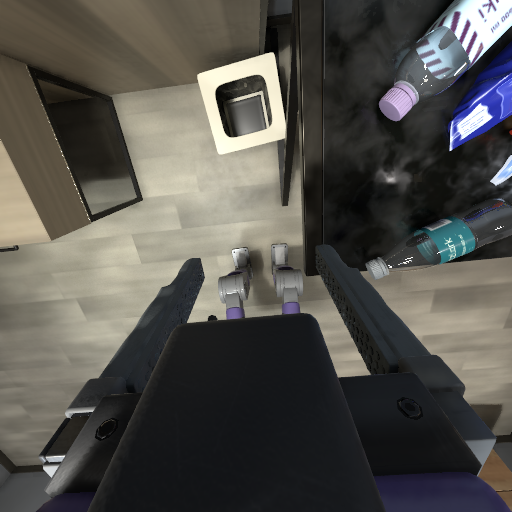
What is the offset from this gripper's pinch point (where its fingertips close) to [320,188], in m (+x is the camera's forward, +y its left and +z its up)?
(0.195, -0.098, 0.109)

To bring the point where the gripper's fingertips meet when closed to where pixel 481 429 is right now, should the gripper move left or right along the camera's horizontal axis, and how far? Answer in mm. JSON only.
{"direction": "right", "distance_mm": 50}

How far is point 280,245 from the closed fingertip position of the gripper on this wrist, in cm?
102.2

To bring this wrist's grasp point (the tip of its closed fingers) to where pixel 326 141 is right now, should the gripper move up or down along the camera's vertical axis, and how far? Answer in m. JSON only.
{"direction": "up", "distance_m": 0.169}

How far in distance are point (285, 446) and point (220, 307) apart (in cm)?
138.3

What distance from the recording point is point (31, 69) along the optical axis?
0.606 metres

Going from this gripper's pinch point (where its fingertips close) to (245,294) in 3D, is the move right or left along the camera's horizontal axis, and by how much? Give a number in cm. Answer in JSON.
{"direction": "left", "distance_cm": 3.8}

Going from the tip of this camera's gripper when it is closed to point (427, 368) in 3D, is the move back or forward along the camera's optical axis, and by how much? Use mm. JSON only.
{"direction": "back", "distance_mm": 101}

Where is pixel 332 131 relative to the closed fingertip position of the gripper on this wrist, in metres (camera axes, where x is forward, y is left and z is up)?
(0.163, -0.106, 0.181)

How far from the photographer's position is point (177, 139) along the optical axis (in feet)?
3.307

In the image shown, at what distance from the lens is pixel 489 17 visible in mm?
238

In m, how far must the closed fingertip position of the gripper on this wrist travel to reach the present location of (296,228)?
1.031

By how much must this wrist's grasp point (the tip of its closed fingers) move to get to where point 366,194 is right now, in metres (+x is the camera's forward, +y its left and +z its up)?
(0.199, -0.171, 0.101)

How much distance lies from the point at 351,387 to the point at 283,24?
1188 millimetres

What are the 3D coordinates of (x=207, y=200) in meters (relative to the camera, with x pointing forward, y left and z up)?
(1.114, 0.231, 0.264)

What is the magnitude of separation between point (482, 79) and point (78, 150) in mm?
1312

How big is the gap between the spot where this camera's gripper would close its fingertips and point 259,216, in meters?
0.997

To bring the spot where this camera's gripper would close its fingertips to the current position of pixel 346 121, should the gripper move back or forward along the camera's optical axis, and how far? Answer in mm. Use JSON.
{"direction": "forward", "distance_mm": 158}

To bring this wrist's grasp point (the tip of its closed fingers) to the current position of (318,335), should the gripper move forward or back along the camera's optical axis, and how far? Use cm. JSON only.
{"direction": "back", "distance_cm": 12.5}

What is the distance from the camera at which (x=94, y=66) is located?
668 millimetres
